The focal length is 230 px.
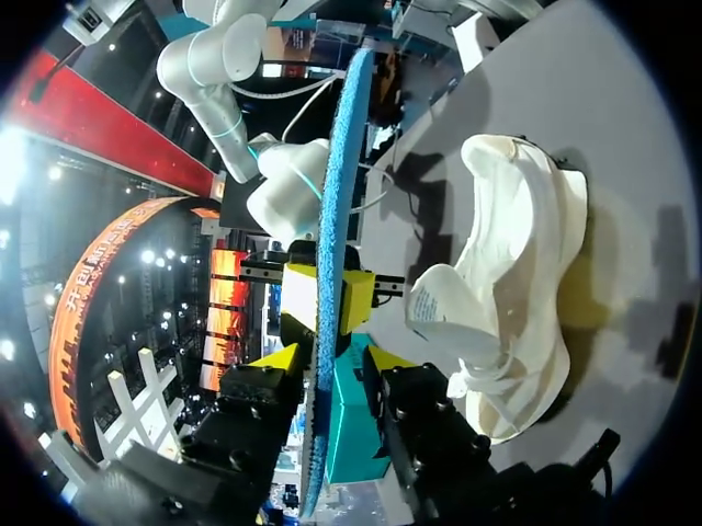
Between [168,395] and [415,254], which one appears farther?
[168,395]

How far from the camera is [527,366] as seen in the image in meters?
0.115

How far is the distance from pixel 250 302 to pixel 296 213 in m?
7.019

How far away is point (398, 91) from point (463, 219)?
3.250 meters

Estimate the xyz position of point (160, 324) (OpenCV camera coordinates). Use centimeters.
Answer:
(-482.2, 166.8, 459.3)

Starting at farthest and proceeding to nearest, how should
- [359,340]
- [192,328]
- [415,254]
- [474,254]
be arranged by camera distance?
[192,328]
[359,340]
[415,254]
[474,254]

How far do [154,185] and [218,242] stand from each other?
3.017m

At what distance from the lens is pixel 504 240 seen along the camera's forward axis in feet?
0.588

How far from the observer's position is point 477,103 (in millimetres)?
257

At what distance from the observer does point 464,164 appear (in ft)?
1.024

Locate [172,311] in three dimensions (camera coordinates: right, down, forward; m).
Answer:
(-4.794, 1.404, 5.168)

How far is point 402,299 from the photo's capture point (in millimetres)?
521

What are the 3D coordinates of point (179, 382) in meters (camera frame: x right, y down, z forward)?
(-4.779, 3.542, 4.852)

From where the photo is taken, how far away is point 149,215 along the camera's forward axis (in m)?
3.457

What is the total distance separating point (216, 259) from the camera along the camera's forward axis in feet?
21.158

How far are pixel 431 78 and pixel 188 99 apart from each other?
237.6 centimetres

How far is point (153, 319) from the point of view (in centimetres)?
428.7

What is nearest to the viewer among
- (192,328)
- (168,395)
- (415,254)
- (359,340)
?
(415,254)

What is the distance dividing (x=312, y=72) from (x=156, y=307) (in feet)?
21.783

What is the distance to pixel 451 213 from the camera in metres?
0.352

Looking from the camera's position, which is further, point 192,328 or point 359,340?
point 192,328

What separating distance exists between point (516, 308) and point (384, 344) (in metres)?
0.507

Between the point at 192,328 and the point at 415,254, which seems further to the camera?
the point at 192,328
